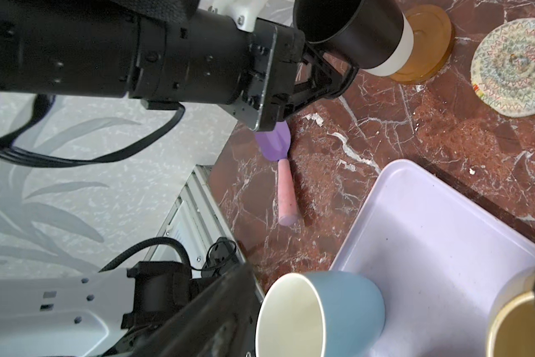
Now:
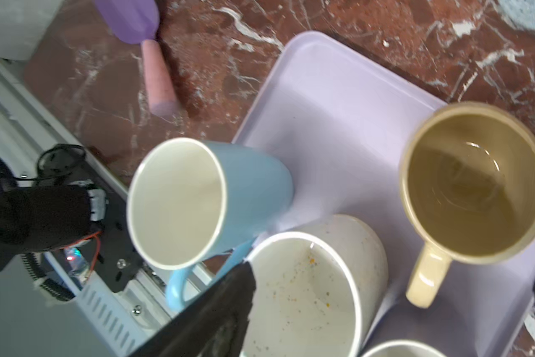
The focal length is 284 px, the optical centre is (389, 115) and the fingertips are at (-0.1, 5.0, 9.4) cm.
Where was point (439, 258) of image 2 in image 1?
out of view
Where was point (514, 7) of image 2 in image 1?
out of view
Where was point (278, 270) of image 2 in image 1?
out of view
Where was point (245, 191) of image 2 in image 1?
[343, 322]
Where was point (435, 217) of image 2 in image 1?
out of view
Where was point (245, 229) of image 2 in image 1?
out of view
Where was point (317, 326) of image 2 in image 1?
out of view
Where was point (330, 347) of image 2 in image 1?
out of view
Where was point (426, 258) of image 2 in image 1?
out of view
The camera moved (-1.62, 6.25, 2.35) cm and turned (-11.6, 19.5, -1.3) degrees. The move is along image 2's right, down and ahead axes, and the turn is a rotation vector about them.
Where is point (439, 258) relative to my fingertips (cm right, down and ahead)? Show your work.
Same point in image 1: out of view, so can't triangulate
Estimated depth ≈ 18.0 cm
Right of the camera ≈ 3.2 cm
Down from the camera ≈ 8.5 cm
From the fingertips = (right, down, depth) - fingertips = (3.2, 8.5, 18.0) - (-0.1, 5.0, 9.4) = (3.3, 3.5, 8.6) cm
Between the fingers? no
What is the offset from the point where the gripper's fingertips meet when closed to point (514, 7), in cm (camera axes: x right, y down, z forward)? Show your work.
Same point in image 1: out of view, so can't triangulate
Estimated depth ≈ 26.4 cm
Right of the camera ≈ 11.6 cm
Down from the camera ≈ -9.4 cm
From the fingertips = (right, down, depth) - fingertips = (11.6, -9.4, 26.4) - (-0.1, 5.0, 9.4) = (11.7, -14.4, 17.0) cm
Between the fingers? no
